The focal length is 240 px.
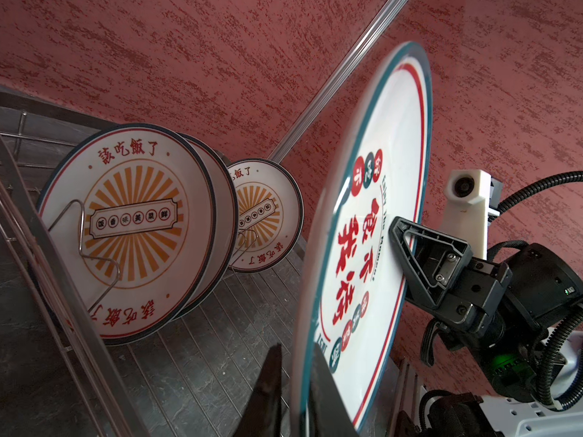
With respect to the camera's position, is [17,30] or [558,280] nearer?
[558,280]

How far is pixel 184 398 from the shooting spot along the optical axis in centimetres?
25.3

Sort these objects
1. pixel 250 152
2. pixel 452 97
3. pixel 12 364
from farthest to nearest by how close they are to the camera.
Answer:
pixel 250 152 → pixel 452 97 → pixel 12 364

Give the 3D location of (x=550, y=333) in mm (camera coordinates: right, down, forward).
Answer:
(269, 112, 251)

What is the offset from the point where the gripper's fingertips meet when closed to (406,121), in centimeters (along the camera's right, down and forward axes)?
(7.2, -10.8, 5.9)

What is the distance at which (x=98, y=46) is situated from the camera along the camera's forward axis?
416 millimetres

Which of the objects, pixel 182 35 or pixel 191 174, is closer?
pixel 191 174

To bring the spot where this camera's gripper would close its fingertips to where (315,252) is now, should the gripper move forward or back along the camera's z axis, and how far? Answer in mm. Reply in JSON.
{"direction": "back", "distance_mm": 23}

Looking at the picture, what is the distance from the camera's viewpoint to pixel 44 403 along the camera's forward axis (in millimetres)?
189

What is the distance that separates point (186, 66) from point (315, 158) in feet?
1.537

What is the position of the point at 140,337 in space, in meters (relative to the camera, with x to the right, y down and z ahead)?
(-0.120, 0.088, 0.197)

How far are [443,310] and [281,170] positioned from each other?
0.965 feet

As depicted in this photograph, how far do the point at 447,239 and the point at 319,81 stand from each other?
2.384ft

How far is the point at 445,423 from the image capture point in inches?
13.84

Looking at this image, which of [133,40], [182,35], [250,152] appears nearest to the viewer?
[133,40]

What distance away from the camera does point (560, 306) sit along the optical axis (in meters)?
0.238

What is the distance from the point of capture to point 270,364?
8.1 centimetres

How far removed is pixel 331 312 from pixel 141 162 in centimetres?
22.3

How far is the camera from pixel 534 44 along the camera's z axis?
583 millimetres

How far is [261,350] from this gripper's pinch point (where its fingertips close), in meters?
0.299

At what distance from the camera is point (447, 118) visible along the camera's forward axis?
666 mm

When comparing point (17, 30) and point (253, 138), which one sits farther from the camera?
point (253, 138)

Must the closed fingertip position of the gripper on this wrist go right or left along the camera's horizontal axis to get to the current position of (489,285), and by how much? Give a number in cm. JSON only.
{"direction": "right", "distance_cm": 16.6}

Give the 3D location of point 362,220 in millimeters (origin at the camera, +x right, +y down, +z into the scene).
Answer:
(40, 1, 140)

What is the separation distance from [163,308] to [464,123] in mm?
781

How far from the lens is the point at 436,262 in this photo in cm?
22.1

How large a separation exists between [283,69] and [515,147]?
2.023 feet
